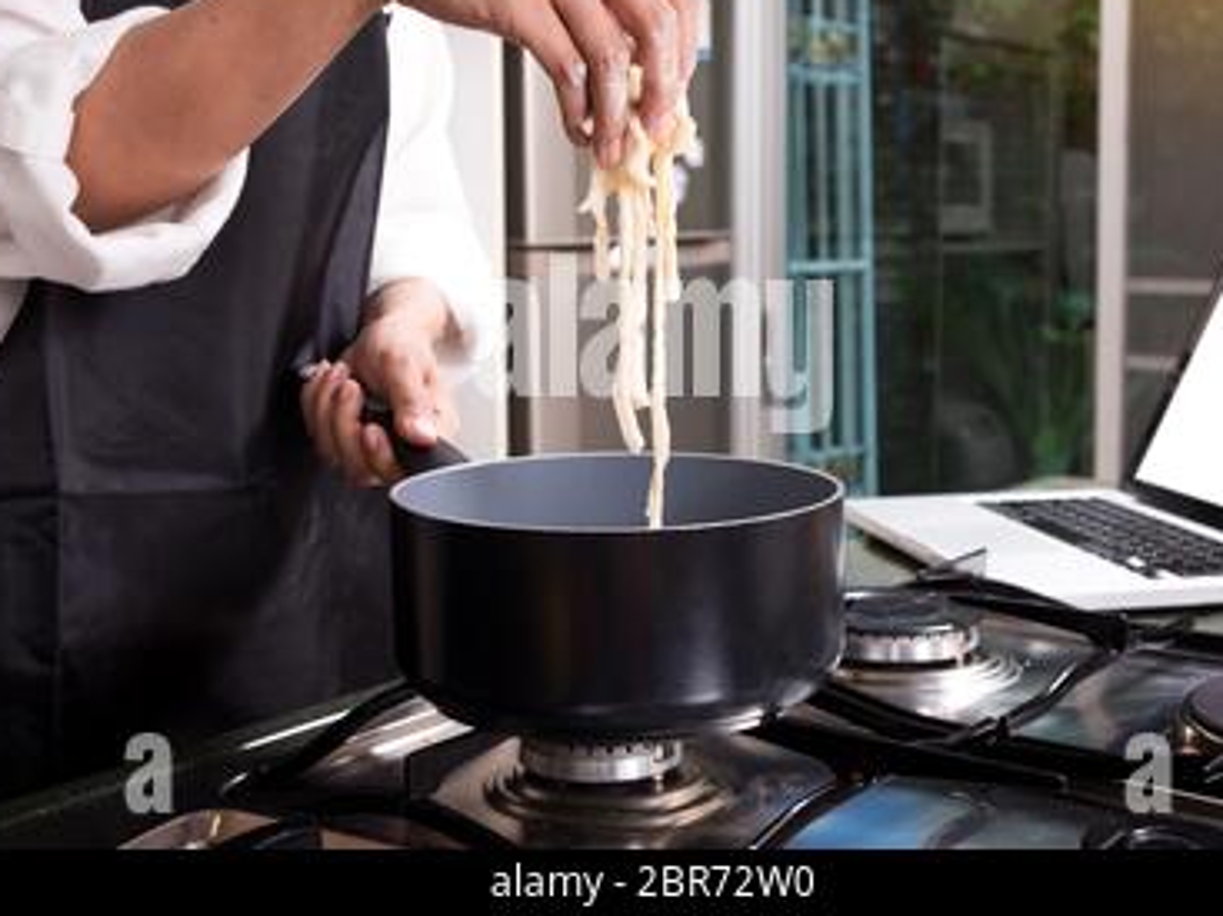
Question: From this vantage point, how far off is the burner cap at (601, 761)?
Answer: Around 93.2 centimeters

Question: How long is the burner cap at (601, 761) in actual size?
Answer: Around 6.3 centimeters

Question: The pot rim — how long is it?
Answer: Around 18.5 centimeters

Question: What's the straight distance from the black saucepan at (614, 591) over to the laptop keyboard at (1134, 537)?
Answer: Around 65.2 centimeters

